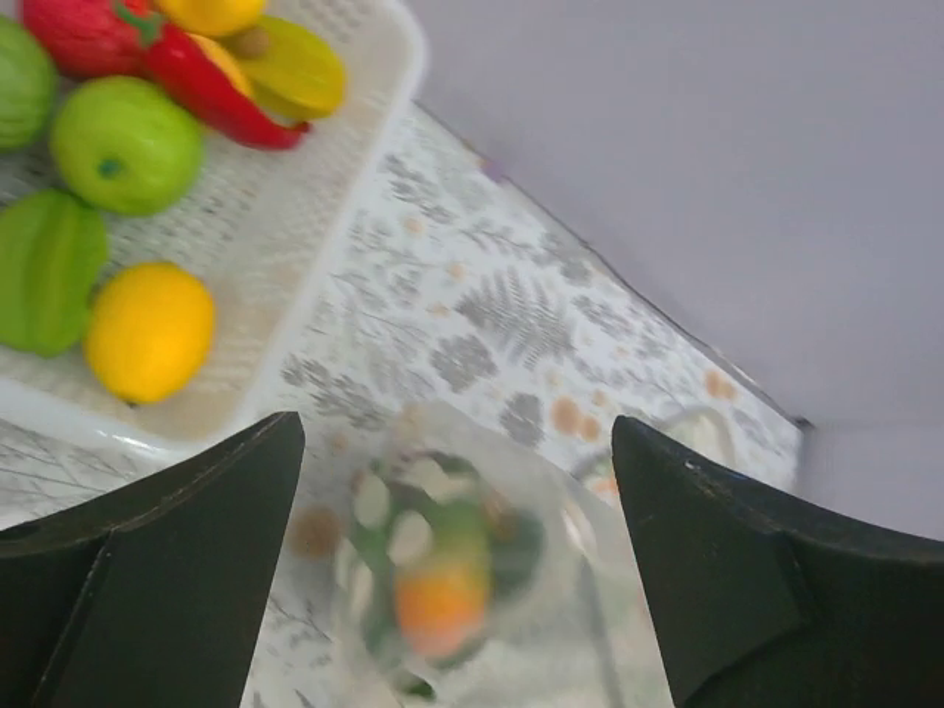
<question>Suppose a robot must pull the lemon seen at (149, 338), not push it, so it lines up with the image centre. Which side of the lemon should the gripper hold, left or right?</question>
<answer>Right</answer>
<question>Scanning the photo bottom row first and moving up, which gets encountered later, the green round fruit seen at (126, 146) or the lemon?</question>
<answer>The green round fruit</answer>
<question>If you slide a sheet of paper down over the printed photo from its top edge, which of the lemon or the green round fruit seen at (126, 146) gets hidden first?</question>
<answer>The green round fruit</answer>
